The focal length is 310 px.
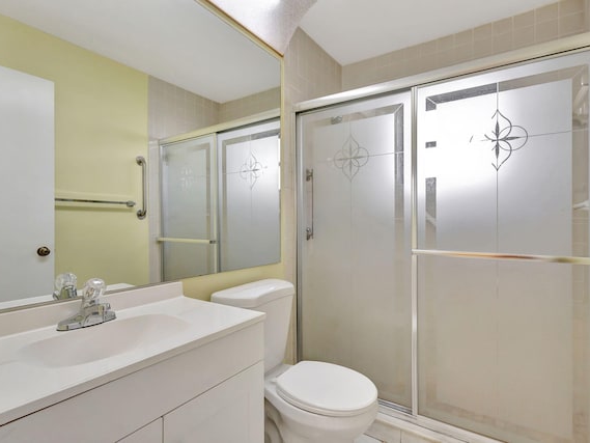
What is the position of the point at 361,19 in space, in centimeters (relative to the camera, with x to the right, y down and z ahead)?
(42, -130, 196)

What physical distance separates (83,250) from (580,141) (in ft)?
6.50

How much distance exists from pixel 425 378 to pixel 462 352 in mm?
246

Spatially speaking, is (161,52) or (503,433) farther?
(503,433)

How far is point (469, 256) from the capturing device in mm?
1517

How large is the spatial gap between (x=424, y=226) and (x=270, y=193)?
0.88m

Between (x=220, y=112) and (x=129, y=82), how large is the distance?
1.47ft

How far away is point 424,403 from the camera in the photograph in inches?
64.0

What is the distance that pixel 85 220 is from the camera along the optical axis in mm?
1002

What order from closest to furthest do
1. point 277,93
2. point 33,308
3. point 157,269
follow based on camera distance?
point 33,308, point 157,269, point 277,93

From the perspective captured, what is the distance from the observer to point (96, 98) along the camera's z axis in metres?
1.03

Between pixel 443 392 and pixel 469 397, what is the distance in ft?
0.38

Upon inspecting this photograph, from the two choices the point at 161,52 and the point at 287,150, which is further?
the point at 287,150

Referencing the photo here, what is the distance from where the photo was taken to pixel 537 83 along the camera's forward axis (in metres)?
1.37

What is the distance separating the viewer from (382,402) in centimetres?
175

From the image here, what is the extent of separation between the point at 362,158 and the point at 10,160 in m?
1.55

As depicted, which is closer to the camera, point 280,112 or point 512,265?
point 512,265

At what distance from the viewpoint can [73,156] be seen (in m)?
0.97

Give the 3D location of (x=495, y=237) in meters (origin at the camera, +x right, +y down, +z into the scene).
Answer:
(0.96, 0.07, 1.47)

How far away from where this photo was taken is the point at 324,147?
1.95 m

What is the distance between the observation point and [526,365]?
142 centimetres

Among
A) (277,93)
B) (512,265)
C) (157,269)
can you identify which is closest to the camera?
(157,269)

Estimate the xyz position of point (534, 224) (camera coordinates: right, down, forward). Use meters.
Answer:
(1.08, 0.01, 1.39)
